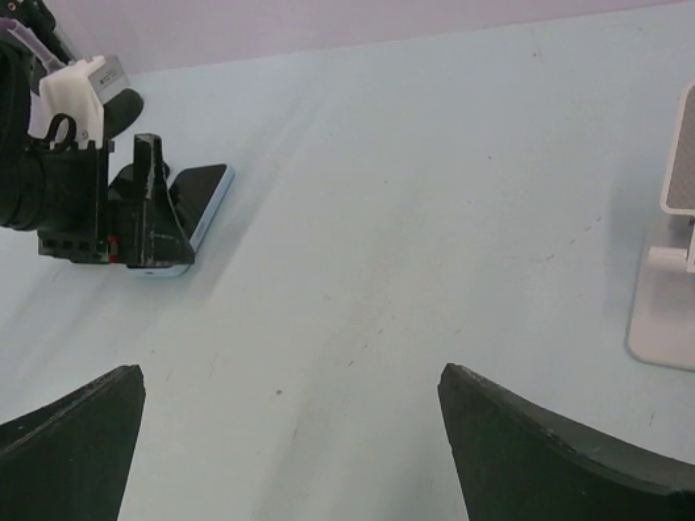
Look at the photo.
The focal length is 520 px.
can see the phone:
YES
